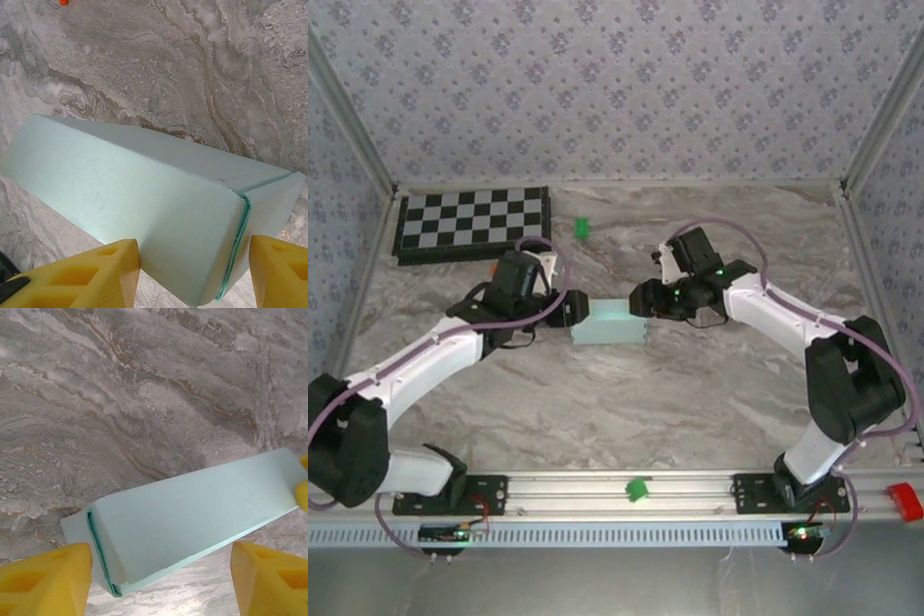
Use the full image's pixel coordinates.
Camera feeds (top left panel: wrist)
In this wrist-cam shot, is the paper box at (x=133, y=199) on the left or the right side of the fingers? Left
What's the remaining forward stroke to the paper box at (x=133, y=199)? ~1.6cm
